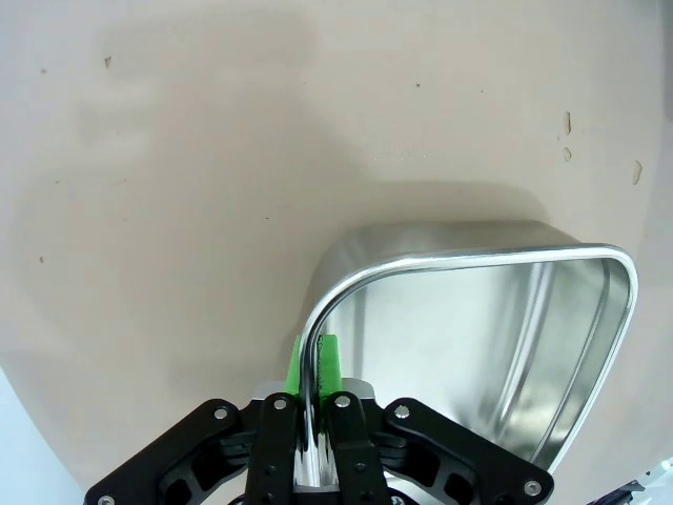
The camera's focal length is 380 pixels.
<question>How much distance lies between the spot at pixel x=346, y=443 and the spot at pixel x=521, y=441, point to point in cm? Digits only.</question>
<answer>15.6</answer>
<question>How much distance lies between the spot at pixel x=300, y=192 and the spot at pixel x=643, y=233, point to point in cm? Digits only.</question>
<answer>19.6</answer>
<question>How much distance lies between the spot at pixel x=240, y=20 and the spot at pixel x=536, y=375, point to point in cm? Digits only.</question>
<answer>21.7</answer>
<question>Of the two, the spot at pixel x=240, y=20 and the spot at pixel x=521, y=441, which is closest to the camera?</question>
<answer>spot at pixel x=240, y=20</answer>
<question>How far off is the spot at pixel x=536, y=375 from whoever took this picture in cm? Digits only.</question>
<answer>17.9</answer>
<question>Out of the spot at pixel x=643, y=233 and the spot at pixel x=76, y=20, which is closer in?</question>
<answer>spot at pixel x=76, y=20</answer>
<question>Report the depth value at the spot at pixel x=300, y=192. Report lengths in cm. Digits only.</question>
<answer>14.7</answer>
